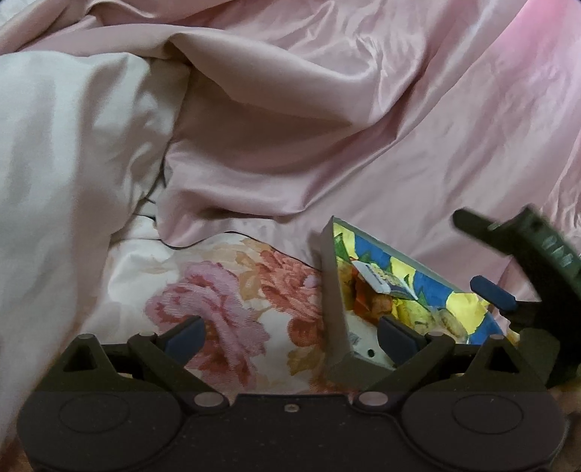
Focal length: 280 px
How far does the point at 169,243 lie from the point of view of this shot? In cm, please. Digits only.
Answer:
28.5
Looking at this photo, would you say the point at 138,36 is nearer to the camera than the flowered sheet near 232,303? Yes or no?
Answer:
yes
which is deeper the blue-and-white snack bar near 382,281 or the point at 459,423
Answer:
blue-and-white snack bar near 382,281
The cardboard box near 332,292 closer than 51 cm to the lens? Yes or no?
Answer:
yes
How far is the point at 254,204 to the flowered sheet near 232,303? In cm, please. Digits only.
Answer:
14.5
